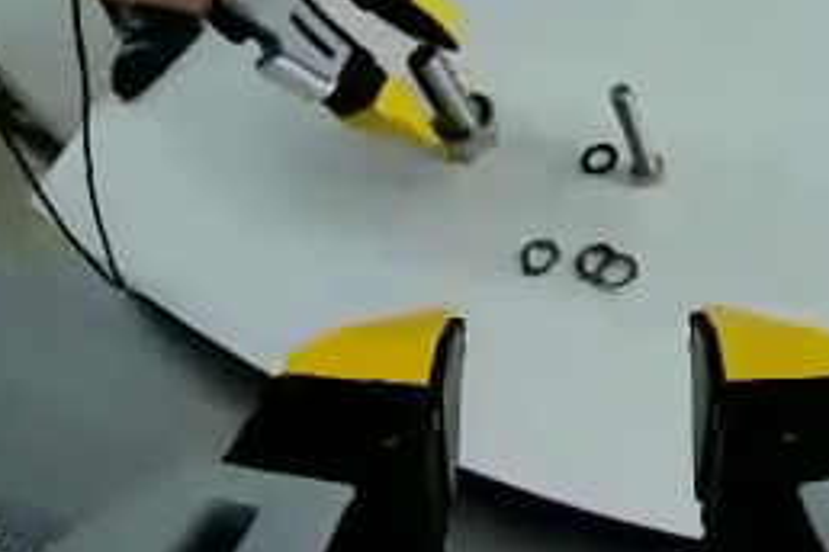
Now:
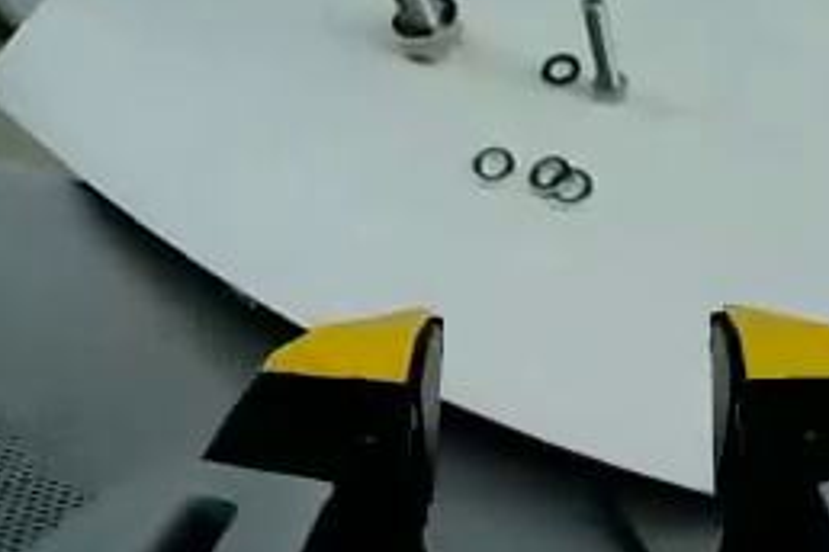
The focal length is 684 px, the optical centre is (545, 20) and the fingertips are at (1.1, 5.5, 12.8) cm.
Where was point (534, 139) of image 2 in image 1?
[578, 228]
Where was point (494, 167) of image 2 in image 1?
[540, 259]
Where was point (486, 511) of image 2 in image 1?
out of view
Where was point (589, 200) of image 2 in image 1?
[635, 283]
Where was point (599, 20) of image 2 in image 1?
[629, 109]
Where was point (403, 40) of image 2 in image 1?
[441, 143]
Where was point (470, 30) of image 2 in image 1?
[506, 128]
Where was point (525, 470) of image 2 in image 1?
[580, 545]
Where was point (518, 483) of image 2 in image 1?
out of view
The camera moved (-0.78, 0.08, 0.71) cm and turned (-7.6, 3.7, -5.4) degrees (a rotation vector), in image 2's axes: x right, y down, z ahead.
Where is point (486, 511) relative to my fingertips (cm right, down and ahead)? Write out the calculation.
In image 1: out of view, so can't triangulate
Estimated depth ≈ 20.0 cm
Right of the camera ≈ -2.1 cm
Down from the camera ≈ 17.9 cm
Offset = (right, down, depth) - fingertips = (-2.1, 17.9, 20.0) - (1.1, 5.5, 12.8) = (-3.2, 12.4, 7.2) cm
If I closed now, would that point be between the fingertips? no
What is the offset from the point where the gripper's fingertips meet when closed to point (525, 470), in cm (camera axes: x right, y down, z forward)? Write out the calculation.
In image 1: (580, 545)
Lens distortion: too large to triangulate
Estimated depth ≈ 21.1 cm
Right of the camera ≈ -0.7 cm
Down from the camera ≈ 16.5 cm
Offset = (right, down, depth) - fingertips = (-0.7, 16.5, 21.1) - (1.1, 5.5, 12.8) = (-1.8, 11.0, 8.3) cm
If I closed now, would that point be between the fingertips? no
